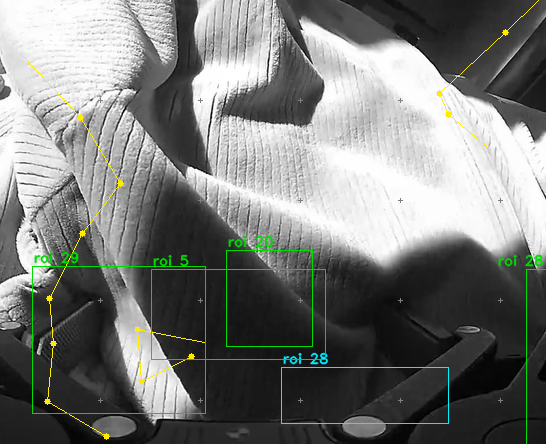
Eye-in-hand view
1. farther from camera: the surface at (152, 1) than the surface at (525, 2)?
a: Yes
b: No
b
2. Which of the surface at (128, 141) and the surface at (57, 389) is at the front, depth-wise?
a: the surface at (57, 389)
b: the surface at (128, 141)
a
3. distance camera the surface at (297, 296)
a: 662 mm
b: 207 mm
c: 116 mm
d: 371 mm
c
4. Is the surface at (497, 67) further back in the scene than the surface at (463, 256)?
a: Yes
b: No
a
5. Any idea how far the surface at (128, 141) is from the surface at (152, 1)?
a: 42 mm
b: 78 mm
b
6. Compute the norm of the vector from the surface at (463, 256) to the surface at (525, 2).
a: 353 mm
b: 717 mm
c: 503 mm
c
